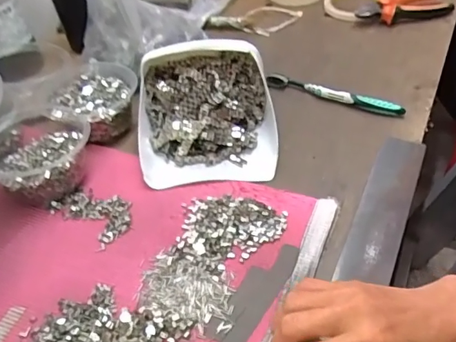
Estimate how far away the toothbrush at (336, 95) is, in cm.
60.7
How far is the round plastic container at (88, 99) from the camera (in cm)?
58.8
